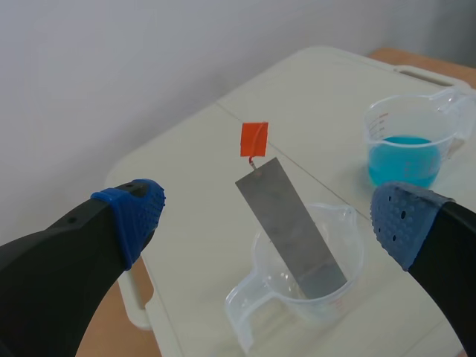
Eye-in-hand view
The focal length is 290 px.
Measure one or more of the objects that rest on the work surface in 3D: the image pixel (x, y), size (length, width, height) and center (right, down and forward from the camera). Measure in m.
- clear plastic measuring cup: [269, 278], [0.130, 0.083, 0.085], [0.054, 0.093, 0.272] m

